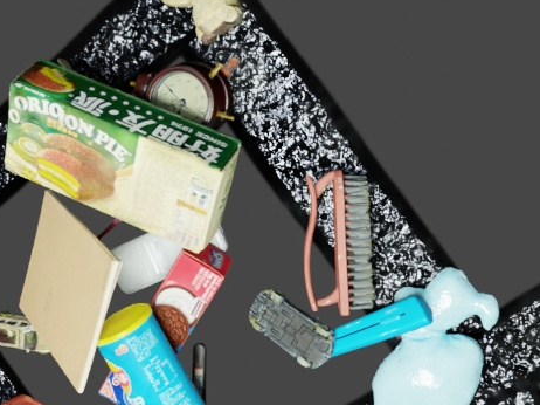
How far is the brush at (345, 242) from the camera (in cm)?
110.3
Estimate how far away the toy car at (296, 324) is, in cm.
115.5
